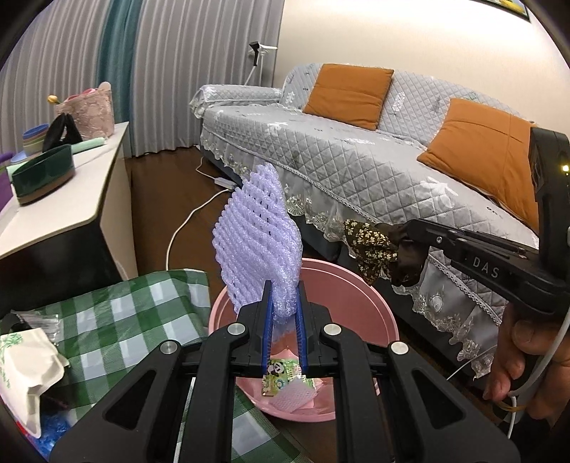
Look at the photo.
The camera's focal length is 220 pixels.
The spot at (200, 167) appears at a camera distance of 1.410m.
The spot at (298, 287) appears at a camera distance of 0.114m.
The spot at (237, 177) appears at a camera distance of 1.085m.
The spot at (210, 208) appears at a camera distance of 0.989m.
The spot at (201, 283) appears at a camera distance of 0.278m.
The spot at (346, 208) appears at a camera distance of 0.564m.
